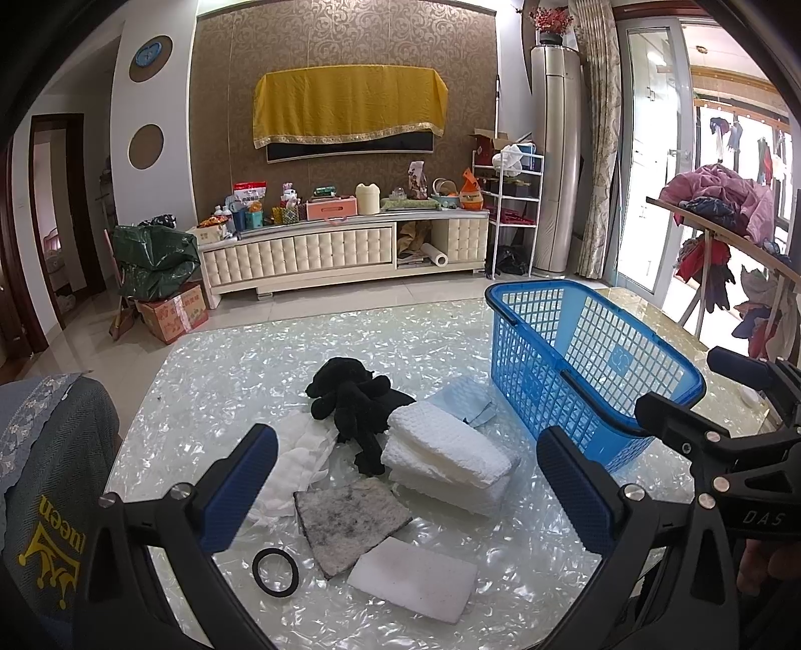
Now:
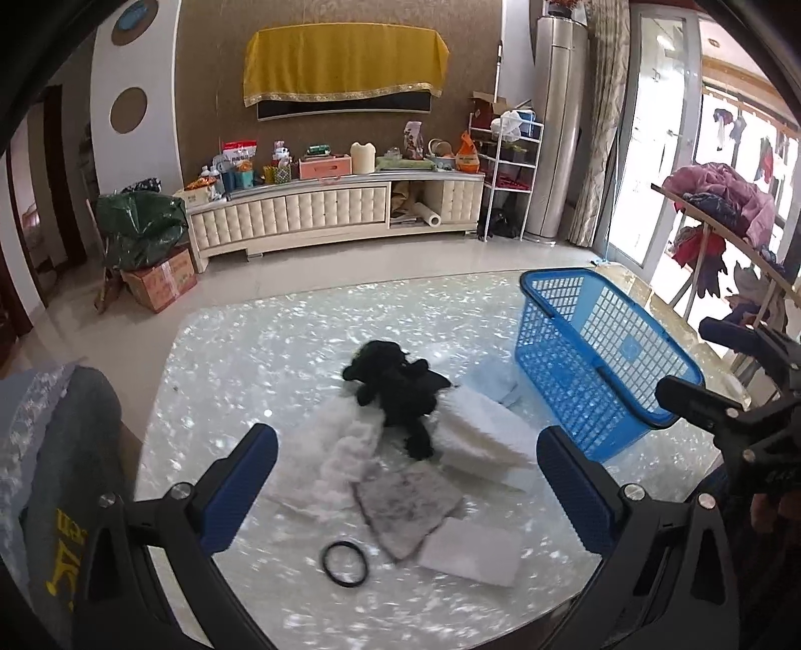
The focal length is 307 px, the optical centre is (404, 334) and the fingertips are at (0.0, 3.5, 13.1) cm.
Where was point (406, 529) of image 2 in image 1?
[342, 544]
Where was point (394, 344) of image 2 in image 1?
[356, 361]
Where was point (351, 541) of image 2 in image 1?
[286, 550]
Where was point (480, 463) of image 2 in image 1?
[429, 481]
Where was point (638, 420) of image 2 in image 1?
[612, 428]
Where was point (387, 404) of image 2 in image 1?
[340, 418]
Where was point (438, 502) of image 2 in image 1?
[382, 520]
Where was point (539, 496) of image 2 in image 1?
[506, 522]
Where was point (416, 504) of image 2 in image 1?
[358, 520]
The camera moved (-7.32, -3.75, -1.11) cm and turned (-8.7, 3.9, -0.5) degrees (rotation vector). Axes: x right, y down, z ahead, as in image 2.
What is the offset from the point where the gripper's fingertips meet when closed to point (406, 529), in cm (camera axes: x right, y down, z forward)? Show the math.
In image 1: (342, 544)
Lens distortion: too large to triangulate
Depth ≈ 25.1 cm
Right of the camera ≈ 0.2 cm
Down from the camera ≈ 18.6 cm
Offset = (right, down, depth) − fingertips = (0.2, 18.6, 25.1) − (0.0, 3.5, 13.1) = (0.2, 15.1, 12.0) cm
Between the fingers? no
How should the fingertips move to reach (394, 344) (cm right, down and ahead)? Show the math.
In image 1: (356, 361)
Lens distortion: small
With the camera's turn undone = (356, 361) rotated by (8.7, -3.9, 0.5) degrees = (334, 314)
Shift in x = 334 − 394 = -60 px
Pixels from centre = 334 − 404 = -70 px
Depth = (focal length × move right − pixels from centre × move ahead) / shift = (307 × (-7.32) − (-70) × (-1.11)) / (-60) = (-2247.24 − 77.7) / (-60) = -2324.94 / (-60) = 38.7 cm
Right of the camera = (x − centre x) × depth / focal length = (394 − 404) × 38.7 / 307 = -1.3 cm
Down from the camera = (y − centre y) × depth / focal length = (344 − 334) × 38.7 / 307 = 1.3 cm
Offset = (right, down, depth) − fingertips = (-1.3, 1.3, 38.7) − (0.0, 3.5, 13.1) = (-1.3, -2.2, 25.6) cm
Between the fingers? no
